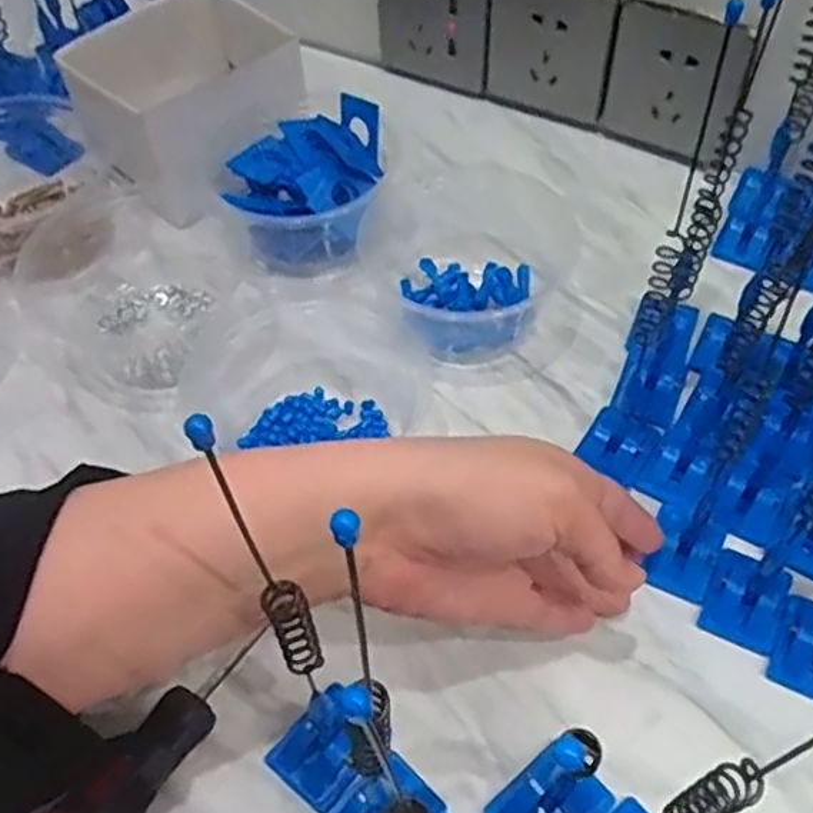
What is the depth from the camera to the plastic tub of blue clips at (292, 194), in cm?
51.5
